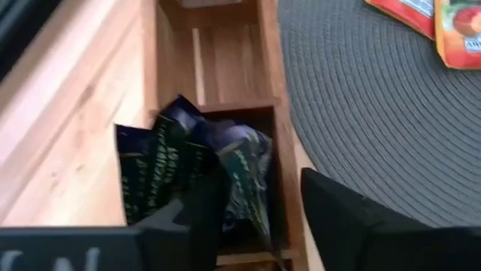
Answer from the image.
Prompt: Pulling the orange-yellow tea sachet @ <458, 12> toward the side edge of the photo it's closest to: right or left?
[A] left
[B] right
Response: [B]

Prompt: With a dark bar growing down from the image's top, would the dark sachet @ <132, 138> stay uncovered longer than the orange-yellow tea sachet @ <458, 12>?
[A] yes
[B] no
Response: [A]

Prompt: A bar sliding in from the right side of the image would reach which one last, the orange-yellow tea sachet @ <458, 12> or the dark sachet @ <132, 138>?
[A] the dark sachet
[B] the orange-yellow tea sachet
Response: [A]

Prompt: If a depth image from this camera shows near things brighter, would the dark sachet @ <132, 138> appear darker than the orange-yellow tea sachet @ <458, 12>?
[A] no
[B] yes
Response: [A]

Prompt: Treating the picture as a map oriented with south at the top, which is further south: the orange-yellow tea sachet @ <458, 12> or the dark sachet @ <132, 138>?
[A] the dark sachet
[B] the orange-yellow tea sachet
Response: [B]

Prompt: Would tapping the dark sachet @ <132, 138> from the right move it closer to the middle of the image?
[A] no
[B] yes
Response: [A]

